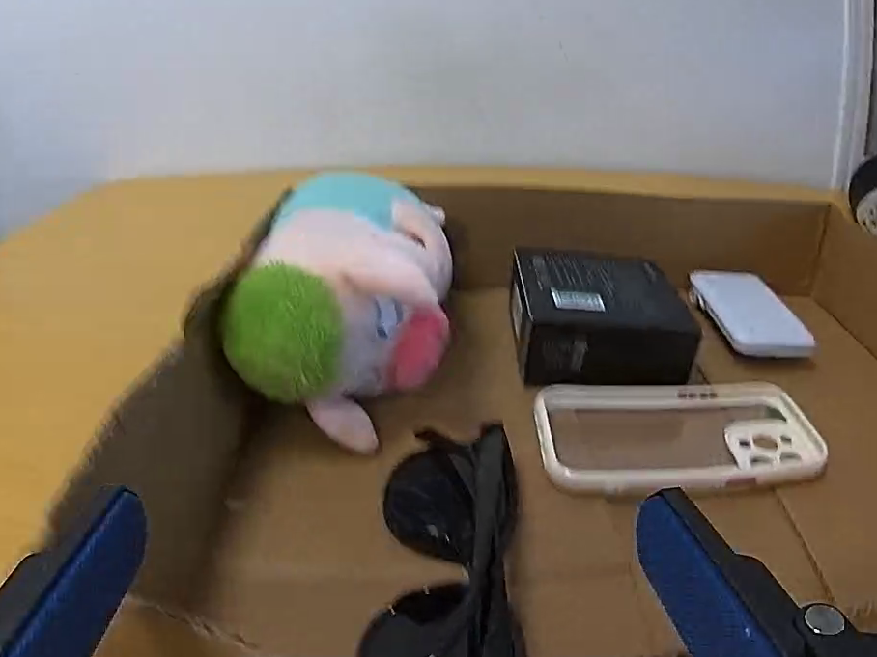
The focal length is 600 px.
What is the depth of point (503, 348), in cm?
36.4
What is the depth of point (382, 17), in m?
0.805
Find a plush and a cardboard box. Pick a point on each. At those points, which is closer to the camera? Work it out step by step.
Plush: at (332, 315), depth ≈ 25.3 cm
Cardboard box: at (273, 560), depth ≈ 21.8 cm
Compare the depths: 21.8 < 25.3
Closer: cardboard box
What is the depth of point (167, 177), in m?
0.914
